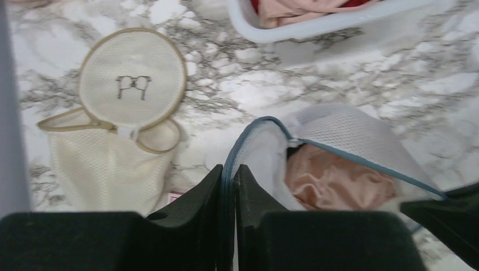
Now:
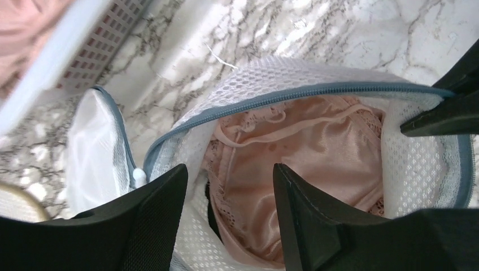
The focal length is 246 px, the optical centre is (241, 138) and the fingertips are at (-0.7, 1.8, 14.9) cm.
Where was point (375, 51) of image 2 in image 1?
[442, 146]
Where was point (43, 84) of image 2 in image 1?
[297, 36]
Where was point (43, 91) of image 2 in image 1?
[290, 38]
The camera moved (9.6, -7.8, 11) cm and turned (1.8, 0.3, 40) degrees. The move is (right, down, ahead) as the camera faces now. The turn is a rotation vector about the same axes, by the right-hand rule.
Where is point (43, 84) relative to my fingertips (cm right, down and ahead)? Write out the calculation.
In image 1: (297, 36)
Lens distortion: small
Corrected for the turn = (297, 36) rotated by (-1.8, -0.3, -40) degrees = (220, 33)
Disparity in x = 220 - 43 = 177 px
Pixels from centre = 220 - 241 = -21 px
Depth = (focal length × move right - pixels from centre × move ahead) / disparity = (246 × 9.6 - (-21) × 11) / 177 = (2361.6 - (-231)) / 177 = 2592.6 / 177 = 14.6 cm
Right of the camera ≈ -12.0 cm
Down from the camera ≈ -3.2 cm
Offset = (right, down, depth) - fingertips = (-12.0, -3.2, 14.6) - (-0.7, 1.8, 14.9) = (-11.3, -5.0, -0.3) cm
Would closing now pinch that exact spot? no
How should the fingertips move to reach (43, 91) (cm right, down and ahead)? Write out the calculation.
In image 1: (290, 38)
Lens distortion: small
Corrected for the turn = (290, 38) rotated by (-1.8, -0.3, -40) degrees = (216, 39)
Disparity in x = 216 - 43 = 173 px
Pixels from centre = 216 - 241 = -25 px
Depth = (focal length × move right - pixels from centre × move ahead) / disparity = (246 × 9.6 - (-25) × 11) / 173 = (2361.6 - (-275)) / 173 = 2636.6 / 173 = 15.2 cm
Right of the camera ≈ -12.4 cm
Down from the camera ≈ -3.0 cm
Offset = (right, down, depth) - fingertips = (-12.4, -3.0, 15.2) - (-0.7, 1.8, 14.9) = (-11.7, -4.8, 0.3) cm
Would closing now pinch that exact spot? no
